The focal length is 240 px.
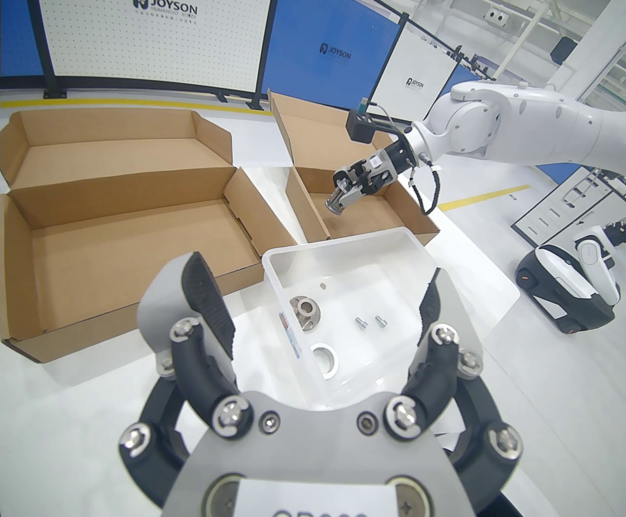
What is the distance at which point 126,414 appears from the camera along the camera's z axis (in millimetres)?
245

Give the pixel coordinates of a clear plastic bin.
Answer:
(278, 280)

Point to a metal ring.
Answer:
(324, 360)

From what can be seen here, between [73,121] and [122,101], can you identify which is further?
[122,101]

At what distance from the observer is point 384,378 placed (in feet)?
1.17

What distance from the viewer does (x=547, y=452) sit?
36.16 inches

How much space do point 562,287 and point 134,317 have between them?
7.256 feet

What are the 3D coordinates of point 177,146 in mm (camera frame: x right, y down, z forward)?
(-289, -245, 495)

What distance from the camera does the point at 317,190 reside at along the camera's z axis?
0.58 meters

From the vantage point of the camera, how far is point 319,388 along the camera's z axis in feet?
0.80

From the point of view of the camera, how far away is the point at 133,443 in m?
0.07

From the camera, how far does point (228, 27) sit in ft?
4.94

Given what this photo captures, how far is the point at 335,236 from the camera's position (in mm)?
518

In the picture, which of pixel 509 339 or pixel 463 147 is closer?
pixel 463 147

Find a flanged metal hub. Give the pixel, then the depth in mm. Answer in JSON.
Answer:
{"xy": [306, 311], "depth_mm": 386}

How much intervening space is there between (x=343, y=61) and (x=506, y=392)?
2.69m

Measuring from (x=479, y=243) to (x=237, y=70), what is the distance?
233.0 cm

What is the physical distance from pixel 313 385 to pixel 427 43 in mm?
3322

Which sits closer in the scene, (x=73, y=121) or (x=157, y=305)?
(x=157, y=305)

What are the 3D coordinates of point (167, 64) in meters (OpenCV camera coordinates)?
(-0.989, -1.340, 1.520)
